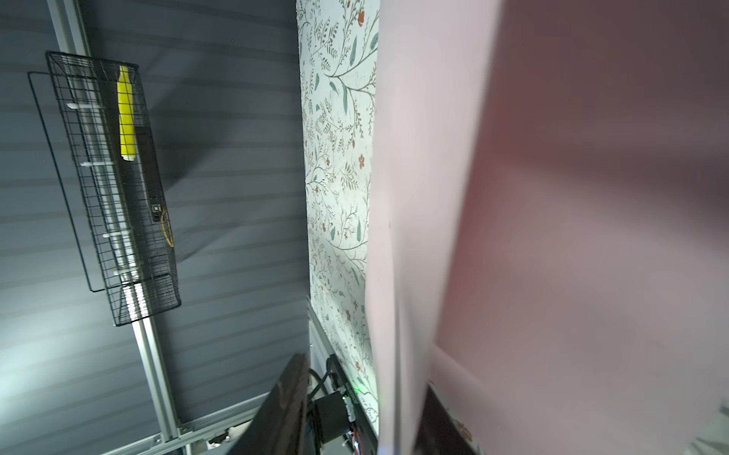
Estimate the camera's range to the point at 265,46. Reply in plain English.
The point at 265,46 has a depth from the camera of 54.2 centimeters.

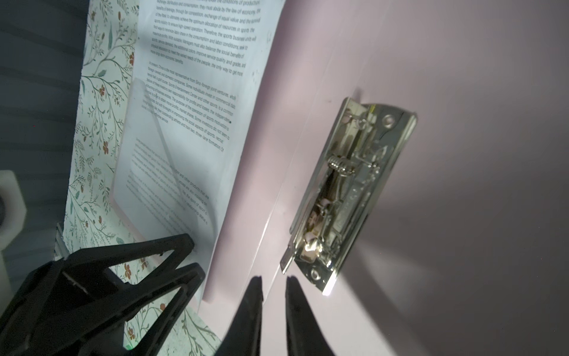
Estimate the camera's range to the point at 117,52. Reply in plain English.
The point at 117,52 has a depth from the camera of 25.6 centimeters.

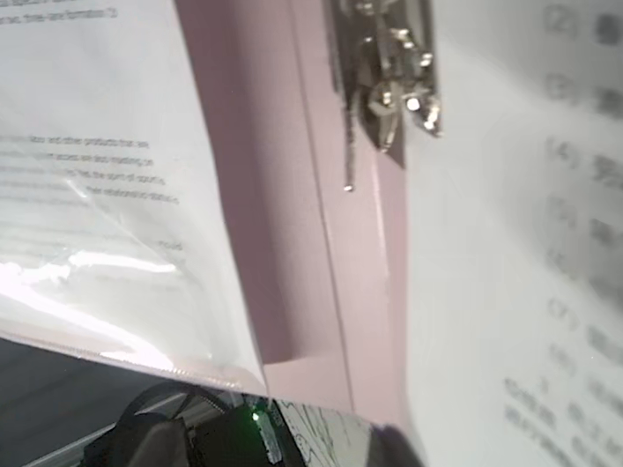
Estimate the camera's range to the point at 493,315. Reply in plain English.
The point at 493,315 has a depth from the camera of 13.5 centimeters.

